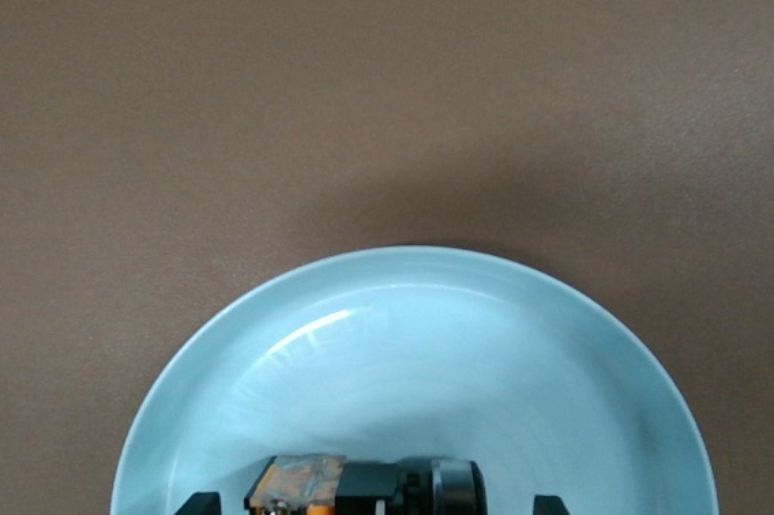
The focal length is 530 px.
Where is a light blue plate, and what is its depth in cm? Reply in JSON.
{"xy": [383, 353], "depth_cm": 16.3}
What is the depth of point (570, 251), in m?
0.17
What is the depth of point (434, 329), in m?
0.16
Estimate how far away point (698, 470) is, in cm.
15.7
